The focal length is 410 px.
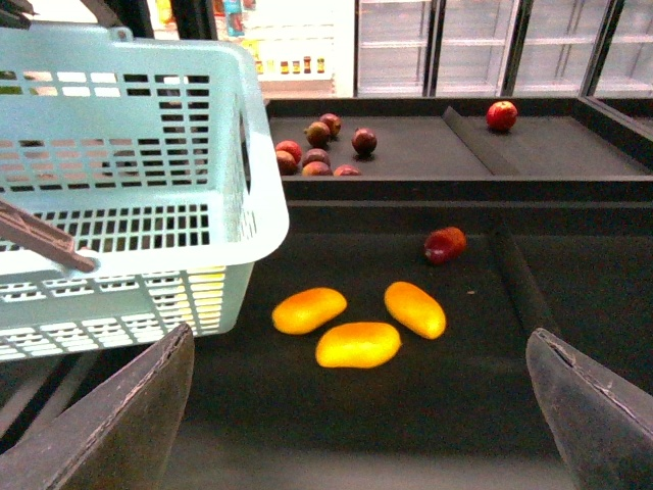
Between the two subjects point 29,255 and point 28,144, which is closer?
point 29,255

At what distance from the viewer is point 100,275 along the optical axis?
0.23 m

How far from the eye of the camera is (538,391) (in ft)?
0.31

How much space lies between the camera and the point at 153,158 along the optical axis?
0.49 meters

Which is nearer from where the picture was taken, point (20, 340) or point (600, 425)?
point (600, 425)

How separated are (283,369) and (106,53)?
0.41 meters

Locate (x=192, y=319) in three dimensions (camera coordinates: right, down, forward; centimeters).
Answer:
(-11.9, 6.1, 35.7)

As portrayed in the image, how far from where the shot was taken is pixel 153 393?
0.258 ft

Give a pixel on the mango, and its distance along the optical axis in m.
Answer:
(357,345), 0.539 m

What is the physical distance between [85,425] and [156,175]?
1.706 feet

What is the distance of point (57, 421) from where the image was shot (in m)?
0.07

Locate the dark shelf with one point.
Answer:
(489,409)

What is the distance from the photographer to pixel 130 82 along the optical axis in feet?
1.40

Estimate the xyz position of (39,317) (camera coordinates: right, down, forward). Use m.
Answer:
(-0.207, 0.049, 0.290)

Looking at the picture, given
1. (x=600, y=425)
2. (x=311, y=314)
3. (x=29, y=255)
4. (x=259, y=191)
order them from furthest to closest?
(x=311, y=314) → (x=259, y=191) → (x=29, y=255) → (x=600, y=425)

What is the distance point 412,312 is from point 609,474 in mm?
533

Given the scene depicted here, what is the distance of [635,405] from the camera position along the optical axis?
0.07 metres

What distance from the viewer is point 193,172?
0.52 m

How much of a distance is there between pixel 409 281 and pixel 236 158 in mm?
398
